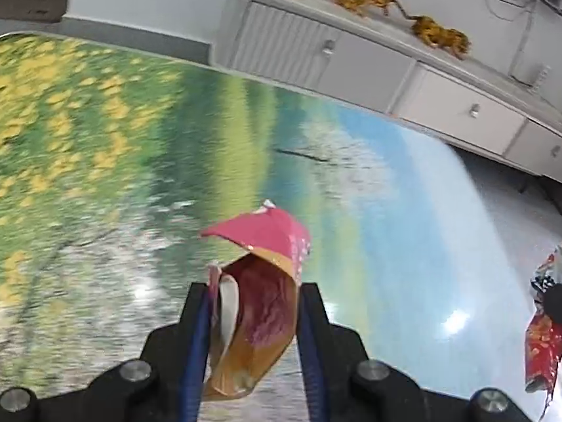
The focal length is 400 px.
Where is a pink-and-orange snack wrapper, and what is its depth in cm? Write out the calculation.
Location: (258, 305)
Opposite edges: (255, 209), (257, 385)
Size in pixels = sqrt((257 - 255)^2 + (385 - 209)^2) = 176 px
Actual size: about 5.7 cm
Depth = focal length * actual size / size in pixels = 400 * 5.7 / 176 = 13.0 cm
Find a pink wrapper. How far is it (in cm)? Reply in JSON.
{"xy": [261, 266], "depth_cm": 12.4}
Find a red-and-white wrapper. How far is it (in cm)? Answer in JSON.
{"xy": [548, 338], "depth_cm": 17.0}
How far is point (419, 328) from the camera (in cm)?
25.4
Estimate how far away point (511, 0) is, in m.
1.322
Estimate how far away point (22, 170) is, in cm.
25.2
